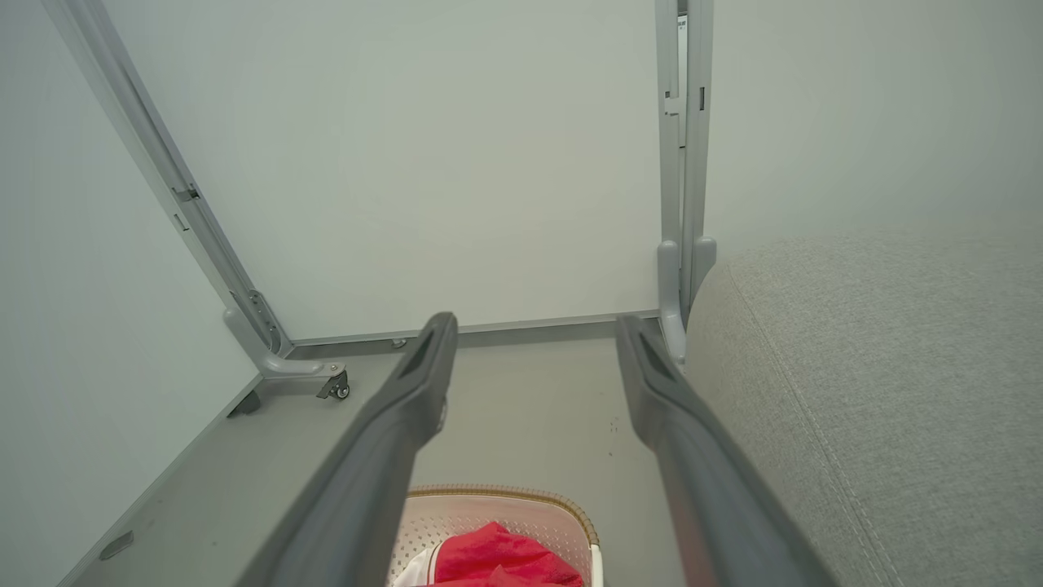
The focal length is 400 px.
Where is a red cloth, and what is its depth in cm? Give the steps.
Location: (490, 557)
Opposite edges: (437, 554), (555, 554)
Size in the image = 555 - 437 = 118 px
Real size ~ 14.9 cm
Depth = focal length * real size / size in the image = 400 * 14.9 / 118 = 50.5 cm
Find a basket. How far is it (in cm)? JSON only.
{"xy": [446, 510], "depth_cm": 50.3}
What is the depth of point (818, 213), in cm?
70.8
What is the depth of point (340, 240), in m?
0.867
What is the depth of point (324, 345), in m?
1.072
